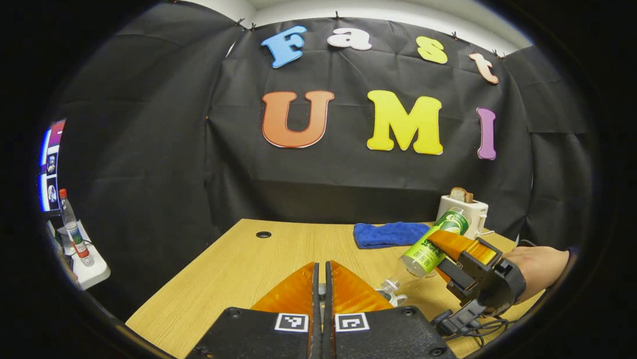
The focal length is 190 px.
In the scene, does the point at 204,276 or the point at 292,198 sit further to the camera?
the point at 292,198

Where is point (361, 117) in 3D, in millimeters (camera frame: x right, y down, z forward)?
(172, -282, 694)

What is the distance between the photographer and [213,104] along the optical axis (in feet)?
2.296

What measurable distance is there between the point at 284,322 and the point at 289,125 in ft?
2.451

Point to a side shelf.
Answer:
(88,271)

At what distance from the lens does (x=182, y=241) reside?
0.579m

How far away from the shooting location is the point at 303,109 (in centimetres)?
72.5

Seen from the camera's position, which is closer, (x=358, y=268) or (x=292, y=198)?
(x=358, y=268)

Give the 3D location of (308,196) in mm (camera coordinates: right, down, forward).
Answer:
(-37, 76, 714)

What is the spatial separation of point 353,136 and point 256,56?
70.3 cm

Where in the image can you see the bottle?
(422, 255)

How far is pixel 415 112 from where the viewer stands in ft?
2.135

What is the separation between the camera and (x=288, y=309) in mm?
74

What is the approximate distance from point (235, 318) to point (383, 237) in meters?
0.548

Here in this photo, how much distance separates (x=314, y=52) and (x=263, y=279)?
1.021m

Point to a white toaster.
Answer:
[479,221]

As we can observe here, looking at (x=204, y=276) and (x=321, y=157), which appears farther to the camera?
(x=321, y=157)

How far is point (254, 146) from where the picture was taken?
0.725m

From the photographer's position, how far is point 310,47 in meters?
0.704

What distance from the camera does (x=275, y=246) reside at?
0.497 m
